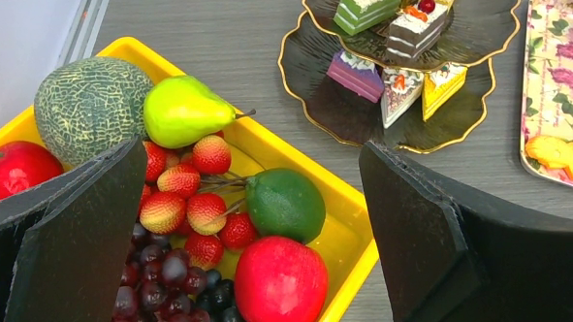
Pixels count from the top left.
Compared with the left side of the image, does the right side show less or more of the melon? Less
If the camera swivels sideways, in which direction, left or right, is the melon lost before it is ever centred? Right
